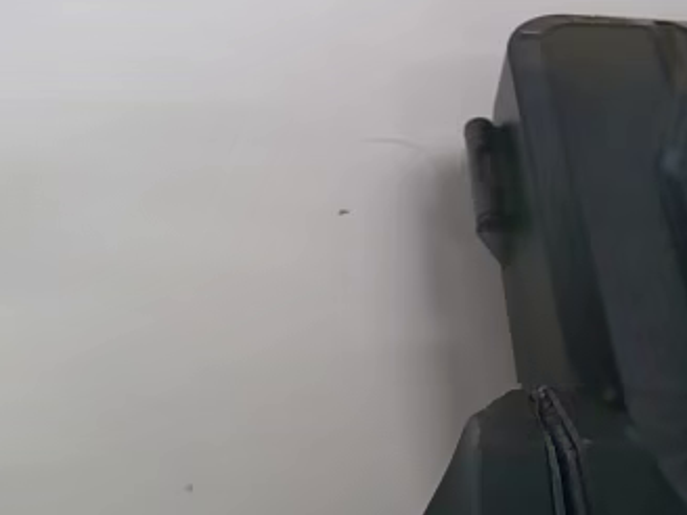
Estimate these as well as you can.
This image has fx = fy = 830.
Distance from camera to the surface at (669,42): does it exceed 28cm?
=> no
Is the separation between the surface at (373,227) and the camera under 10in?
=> yes
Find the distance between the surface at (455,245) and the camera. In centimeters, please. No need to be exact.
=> 15cm
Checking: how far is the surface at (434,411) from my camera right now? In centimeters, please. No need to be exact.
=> 12cm
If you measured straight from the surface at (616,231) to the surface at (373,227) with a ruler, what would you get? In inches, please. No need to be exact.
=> 2in
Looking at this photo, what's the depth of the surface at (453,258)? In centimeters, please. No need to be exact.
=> 14cm
